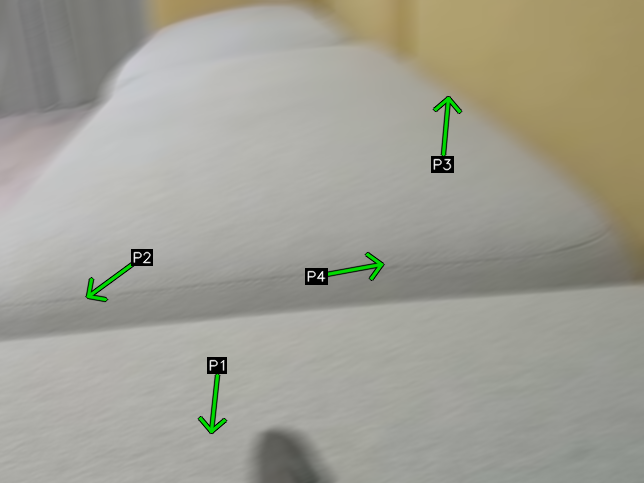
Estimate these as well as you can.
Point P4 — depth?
57.6 centimeters.

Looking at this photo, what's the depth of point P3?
Estimated at 99.2 centimeters.

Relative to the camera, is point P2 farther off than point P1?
Yes.

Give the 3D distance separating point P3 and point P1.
Just about 77.1 centimeters.

